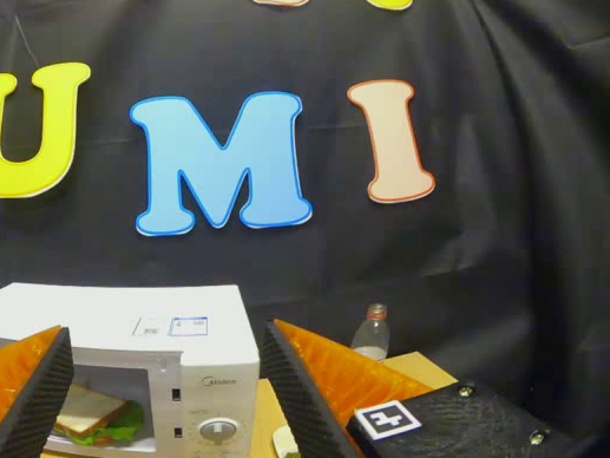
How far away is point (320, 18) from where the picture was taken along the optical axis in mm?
739

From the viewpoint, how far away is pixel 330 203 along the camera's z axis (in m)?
0.75

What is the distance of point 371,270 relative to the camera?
2.559 feet

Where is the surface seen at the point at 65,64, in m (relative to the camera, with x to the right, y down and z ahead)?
(-0.456, -0.372, 0.567)

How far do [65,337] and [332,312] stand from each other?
2.183 feet

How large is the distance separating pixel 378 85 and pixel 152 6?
1.739 feet

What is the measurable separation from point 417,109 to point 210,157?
0.48 m

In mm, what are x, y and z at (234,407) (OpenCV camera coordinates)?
(-54, 211, 351)

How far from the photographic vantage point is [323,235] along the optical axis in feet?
2.46

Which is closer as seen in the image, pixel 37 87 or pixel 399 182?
pixel 37 87

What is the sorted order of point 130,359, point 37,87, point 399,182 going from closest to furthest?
1. point 130,359
2. point 37,87
3. point 399,182

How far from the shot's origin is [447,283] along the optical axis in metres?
0.83

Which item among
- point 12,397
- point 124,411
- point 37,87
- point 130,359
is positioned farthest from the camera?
point 37,87

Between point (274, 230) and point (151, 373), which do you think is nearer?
point (151, 373)

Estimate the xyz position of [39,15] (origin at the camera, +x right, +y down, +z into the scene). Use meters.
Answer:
(-0.538, -0.527, 0.539)

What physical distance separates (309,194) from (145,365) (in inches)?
19.52

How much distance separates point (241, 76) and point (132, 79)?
8.64 inches

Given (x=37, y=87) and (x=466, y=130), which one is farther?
(x=466, y=130)

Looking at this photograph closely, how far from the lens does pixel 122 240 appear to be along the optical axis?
0.63 metres

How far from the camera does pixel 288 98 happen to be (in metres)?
0.72

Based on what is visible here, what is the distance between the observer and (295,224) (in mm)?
732

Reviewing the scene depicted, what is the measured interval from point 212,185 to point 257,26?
0.40 meters

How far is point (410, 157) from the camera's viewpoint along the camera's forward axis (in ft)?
2.61
